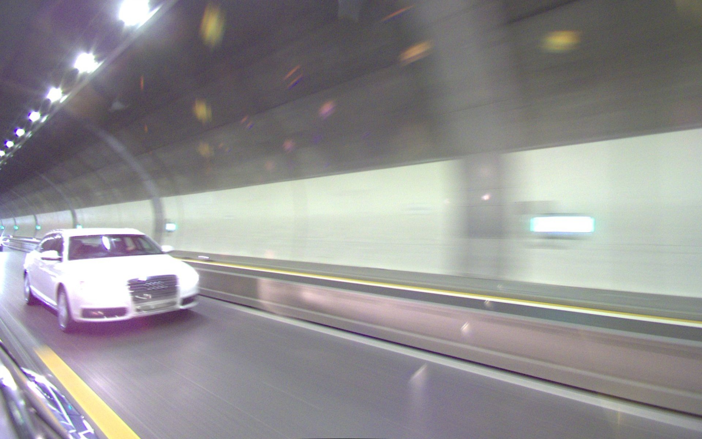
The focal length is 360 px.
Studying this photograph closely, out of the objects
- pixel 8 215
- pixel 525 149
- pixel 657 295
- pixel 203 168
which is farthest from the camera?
pixel 8 215

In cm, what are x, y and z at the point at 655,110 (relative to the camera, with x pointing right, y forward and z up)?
(576, 679, 194)

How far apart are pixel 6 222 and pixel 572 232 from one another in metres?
91.4

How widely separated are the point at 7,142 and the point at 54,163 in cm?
292

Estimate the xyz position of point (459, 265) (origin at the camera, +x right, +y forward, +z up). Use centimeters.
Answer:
(291, 934, -118)

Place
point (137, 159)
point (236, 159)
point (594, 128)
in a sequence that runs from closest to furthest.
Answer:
point (594, 128), point (236, 159), point (137, 159)

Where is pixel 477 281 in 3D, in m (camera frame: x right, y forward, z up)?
(3.06, 8.48, -1.42)

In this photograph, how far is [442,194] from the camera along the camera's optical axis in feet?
32.4

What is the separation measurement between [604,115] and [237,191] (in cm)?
1350

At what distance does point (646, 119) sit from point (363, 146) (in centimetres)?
664

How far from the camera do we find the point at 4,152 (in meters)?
29.7

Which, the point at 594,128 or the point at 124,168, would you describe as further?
the point at 124,168

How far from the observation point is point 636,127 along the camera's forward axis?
7.03 m

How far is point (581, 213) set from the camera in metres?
7.79

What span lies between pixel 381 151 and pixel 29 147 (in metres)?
29.1

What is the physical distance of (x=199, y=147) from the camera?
16.3 m

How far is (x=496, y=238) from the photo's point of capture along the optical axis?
8.93m

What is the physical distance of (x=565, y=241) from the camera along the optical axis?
26.0 feet

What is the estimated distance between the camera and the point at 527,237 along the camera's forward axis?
847 centimetres

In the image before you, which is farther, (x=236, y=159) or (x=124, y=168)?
(x=124, y=168)

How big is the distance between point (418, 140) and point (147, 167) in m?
16.9

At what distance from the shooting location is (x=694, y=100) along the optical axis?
6374 millimetres

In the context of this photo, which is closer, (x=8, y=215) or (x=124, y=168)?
(x=124, y=168)
